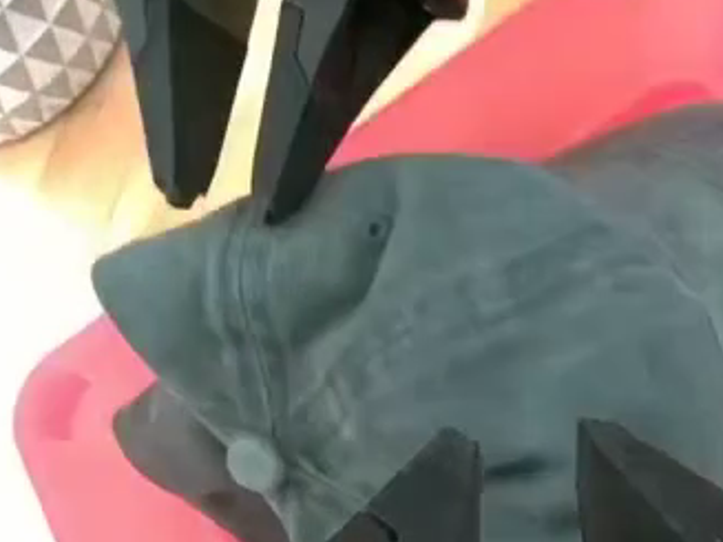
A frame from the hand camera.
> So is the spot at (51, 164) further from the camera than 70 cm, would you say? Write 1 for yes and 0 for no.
0
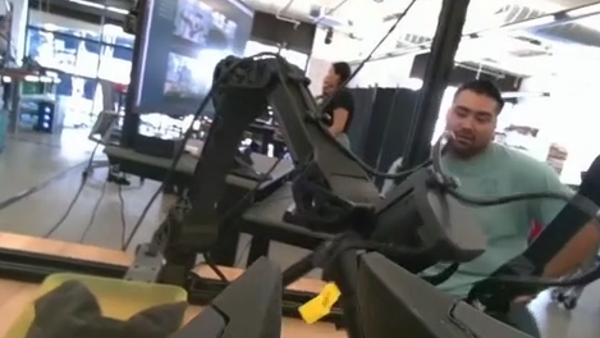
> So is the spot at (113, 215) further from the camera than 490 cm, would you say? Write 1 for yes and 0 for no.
0
